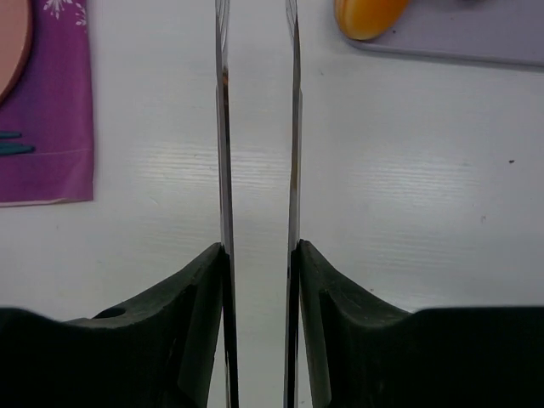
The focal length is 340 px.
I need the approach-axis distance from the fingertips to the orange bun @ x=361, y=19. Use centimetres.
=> 18.0 centimetres
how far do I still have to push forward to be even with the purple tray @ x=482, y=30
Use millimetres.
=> 194 millimetres
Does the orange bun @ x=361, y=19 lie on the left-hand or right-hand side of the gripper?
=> right
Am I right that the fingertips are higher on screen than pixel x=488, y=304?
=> yes
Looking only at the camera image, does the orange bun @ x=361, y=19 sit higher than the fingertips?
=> yes
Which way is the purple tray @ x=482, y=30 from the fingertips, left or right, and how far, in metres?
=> right by 0.171 metres
